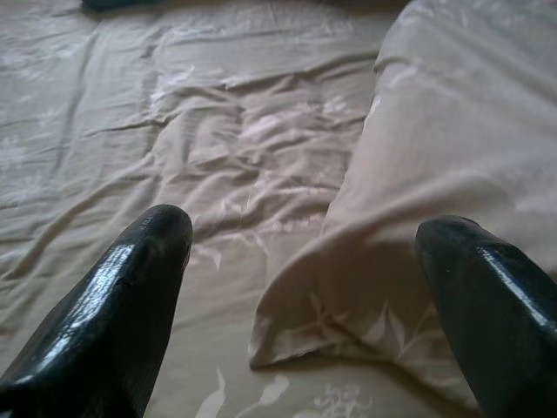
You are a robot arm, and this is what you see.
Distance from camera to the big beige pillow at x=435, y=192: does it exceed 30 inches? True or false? False
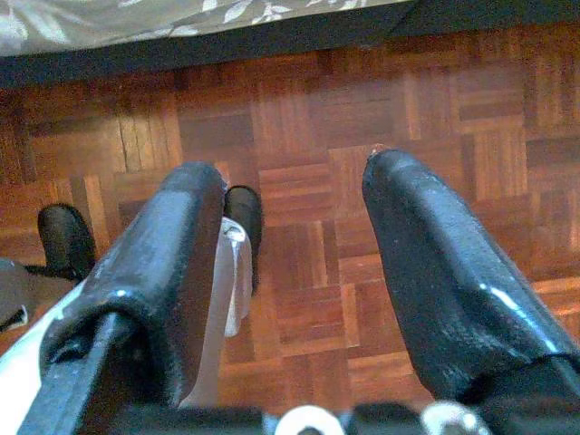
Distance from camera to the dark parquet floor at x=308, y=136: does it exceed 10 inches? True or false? True
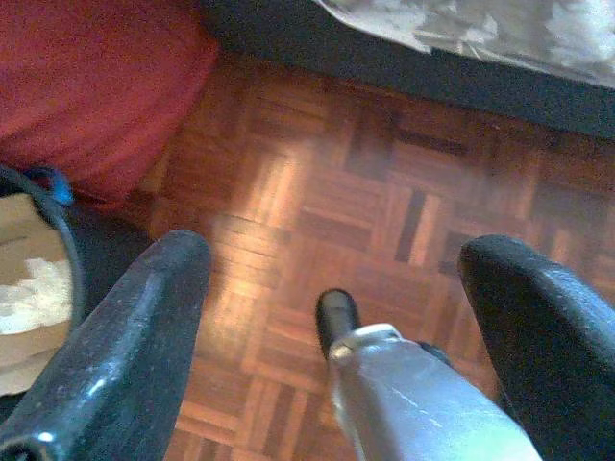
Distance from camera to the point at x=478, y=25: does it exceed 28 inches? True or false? False
